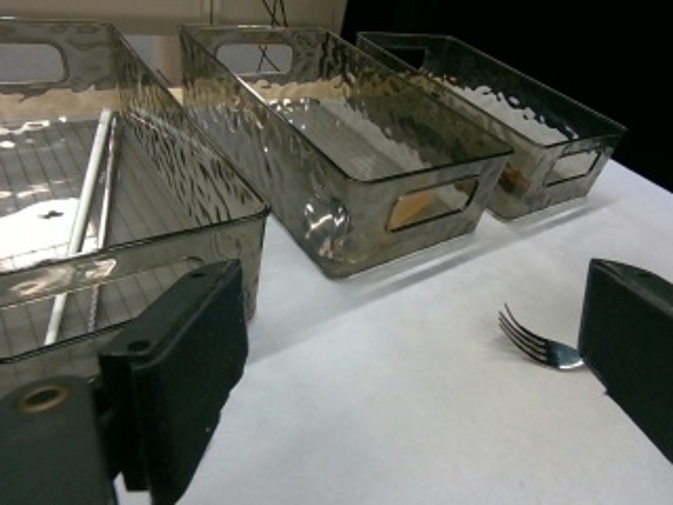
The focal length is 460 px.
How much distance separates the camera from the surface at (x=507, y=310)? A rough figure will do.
0.30 metres.

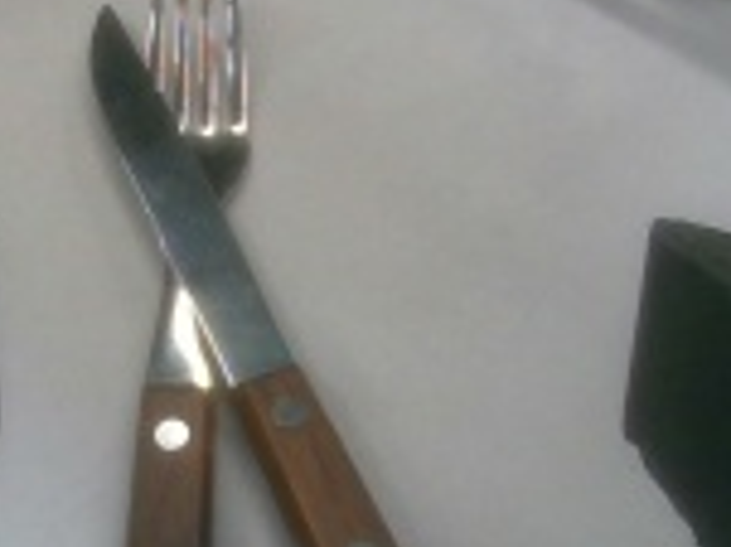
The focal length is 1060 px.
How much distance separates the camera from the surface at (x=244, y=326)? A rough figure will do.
0.19 metres.

